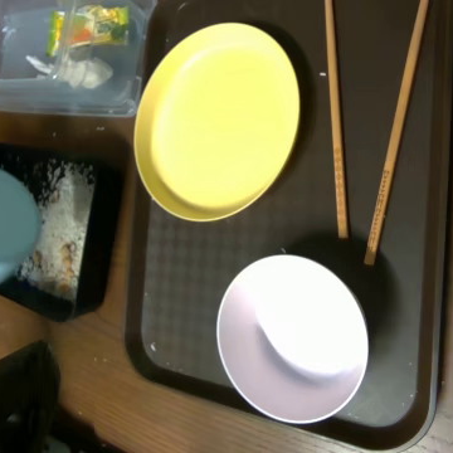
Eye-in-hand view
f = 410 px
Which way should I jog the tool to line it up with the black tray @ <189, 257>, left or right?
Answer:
Measured against the claw, the black tray @ <189, 257> lies left.
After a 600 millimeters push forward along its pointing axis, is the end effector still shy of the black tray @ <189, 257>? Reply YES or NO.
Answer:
NO.
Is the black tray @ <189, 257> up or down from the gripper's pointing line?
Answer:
In the gripper frame, pointing straight at the black tray @ <189, 257> requires the gripper to move down.
